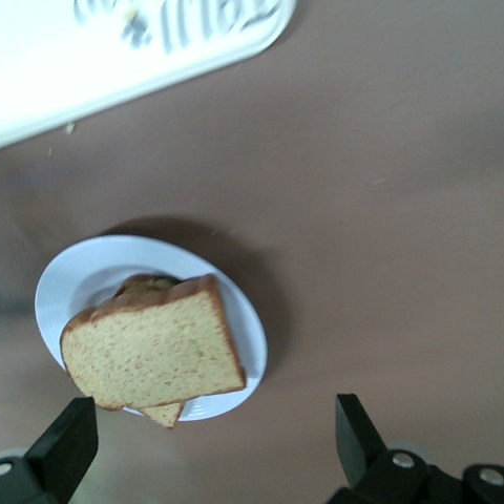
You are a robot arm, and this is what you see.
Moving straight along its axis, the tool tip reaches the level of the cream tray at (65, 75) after 14.7 centimetres.
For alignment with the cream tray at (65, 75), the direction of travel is left.
